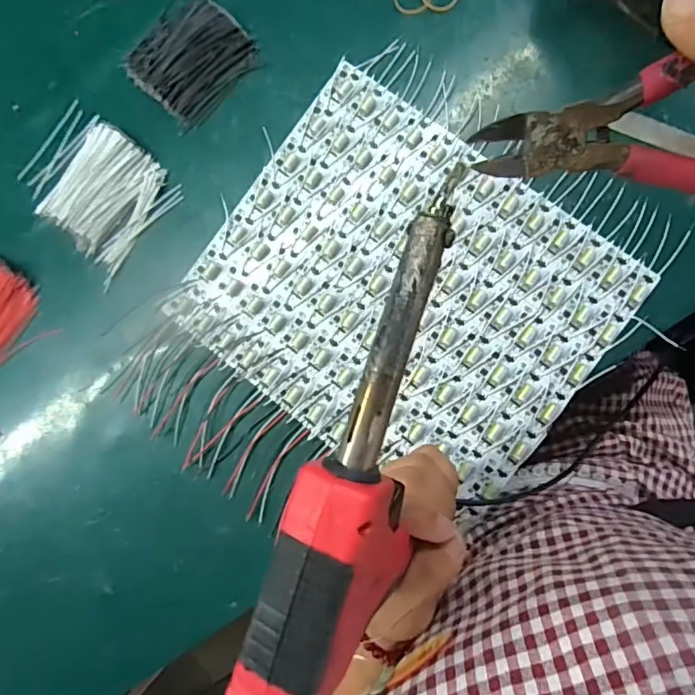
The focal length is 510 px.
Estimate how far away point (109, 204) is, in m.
0.41
